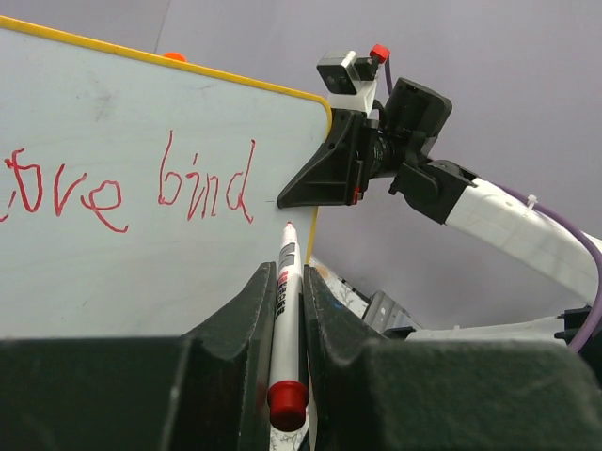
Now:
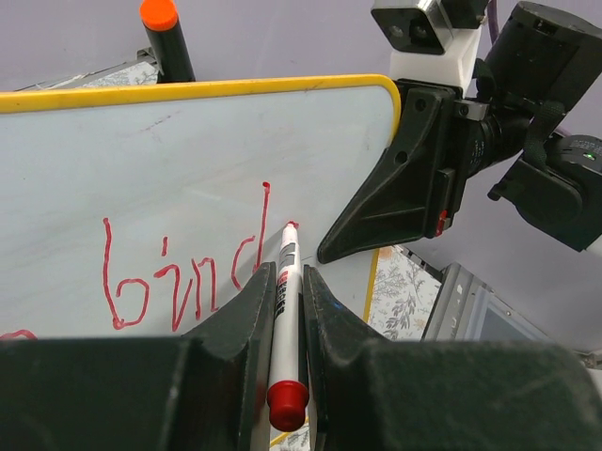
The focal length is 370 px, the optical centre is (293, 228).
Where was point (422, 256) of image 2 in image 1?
[354, 285]
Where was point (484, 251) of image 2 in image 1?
[402, 279]
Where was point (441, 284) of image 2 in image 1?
[368, 304]
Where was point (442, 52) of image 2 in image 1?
[355, 92]
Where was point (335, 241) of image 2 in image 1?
[289, 193]
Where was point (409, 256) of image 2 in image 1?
[343, 282]
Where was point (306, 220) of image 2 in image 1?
[273, 173]
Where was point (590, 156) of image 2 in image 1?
[443, 166]
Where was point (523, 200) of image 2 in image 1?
[407, 191]
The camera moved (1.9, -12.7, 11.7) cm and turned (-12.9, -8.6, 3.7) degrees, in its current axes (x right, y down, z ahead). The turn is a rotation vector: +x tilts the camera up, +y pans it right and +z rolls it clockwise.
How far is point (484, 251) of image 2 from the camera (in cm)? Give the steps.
Same point in image 1: (402, 279)
Lens distortion: small
Corrected for the turn = (402, 279) rotated by (12.9, 8.6, -3.7) degrees = (466, 186)
Shift in y = 186 − 251 = -65 px
Pixels from centre = 186 − 228 = -42 px
Depth = (focal length × move down − pixels from centre × move ahead) ÷ shift = (370 × (-12.7) − (-42) × 11.7) ÷ (-65) = (-4699 − (-491.4)) ÷ (-65) = -4207.6 ÷ (-65) = 64.7 cm
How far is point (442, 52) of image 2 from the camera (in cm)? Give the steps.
Same point in image 1: (355, 92)
Lens distortion: small
Corrected for the turn = (355, 92) rotated by (12.9, 8.6, -3.7) degrees = (412, -28)
Shift in y = -28 − 52 = -80 px
Pixels from centre = -28 − 228 = -256 px
Depth = (focal length × move down − pixels from centre × move ahead) ÷ shift = (370 × (-12.7) − (-256) × 11.7) ÷ (-80) = (-4699 − (-2995.2)) ÷ (-80) = -1703.8 ÷ (-80) = 21.3 cm
